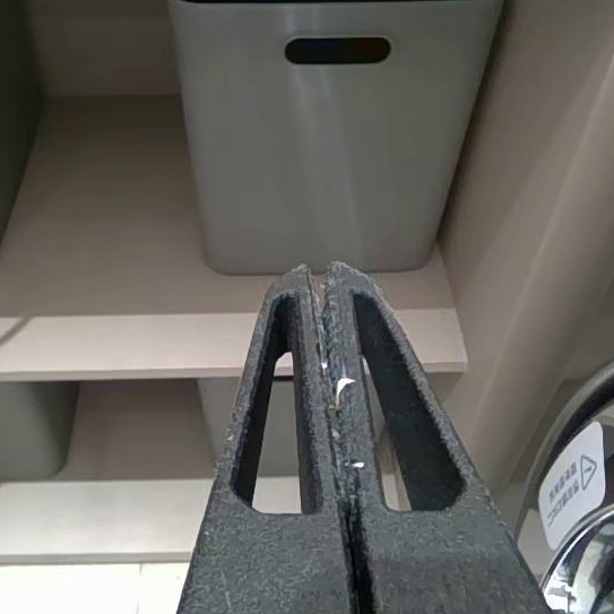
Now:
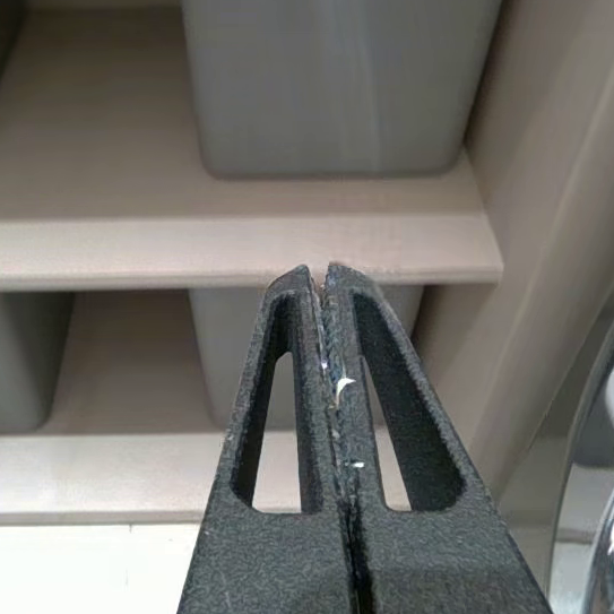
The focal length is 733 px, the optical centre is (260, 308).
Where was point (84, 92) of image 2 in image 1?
[99, 185]
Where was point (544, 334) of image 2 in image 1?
[501, 421]
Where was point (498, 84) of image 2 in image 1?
[462, 203]
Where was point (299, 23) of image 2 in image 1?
[289, 159]
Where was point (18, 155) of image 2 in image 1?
[42, 250]
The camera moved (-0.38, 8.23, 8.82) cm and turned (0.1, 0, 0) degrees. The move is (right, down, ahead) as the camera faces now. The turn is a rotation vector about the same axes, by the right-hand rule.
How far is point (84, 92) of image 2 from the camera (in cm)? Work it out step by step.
Match in image 1: (99, 185)
Lens distortion: small
Corrected for the turn = (99, 185) rotated by (-0.1, 0, 0) degrees = (99, 186)
Shift in y = 186 - 92 = 94 px
Pixels from centre = 186 - 308 = -122 px
Depth = (focal length * move down - pixels from centre * move ahead) / shift = (733 * 8.23 - (-122) * 8.82) / 94 = (6032.59 - (-1076.04)) / 94 = 7108.63 / 94 = 75.6 cm
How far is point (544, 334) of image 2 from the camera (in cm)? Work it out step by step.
Match in image 1: (501, 421)
Lens distortion: small
Corrected for the turn = (501, 421) rotated by (-0.1, 0, 0) degrees = (501, 422)
Shift in y = 422 - 334 = 88 px
Pixels from centre = 422 - 308 = 114 px
Depth = (focal length * move down - pixels from centre * move ahead) / shift = (733 * 8.23 - 114 * 8.82) / 88 = (6032.59 - 1005.48) / 88 = 5027.11 / 88 = 57.1 cm
